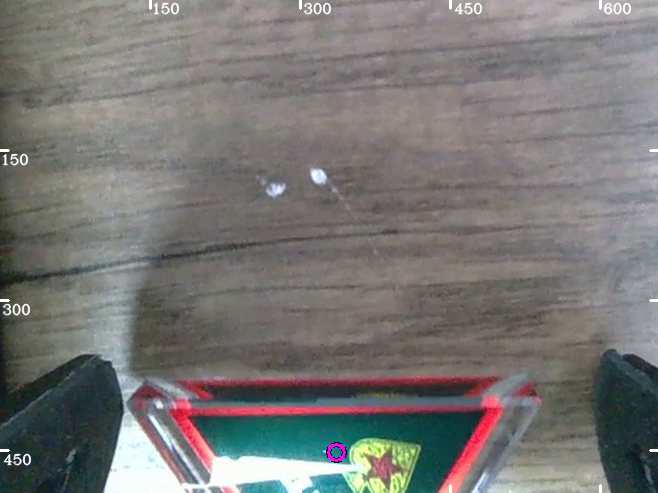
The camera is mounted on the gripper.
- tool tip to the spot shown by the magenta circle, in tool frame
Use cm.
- left by 0.3 cm, down by 1.2 cm and back by 0.3 cm
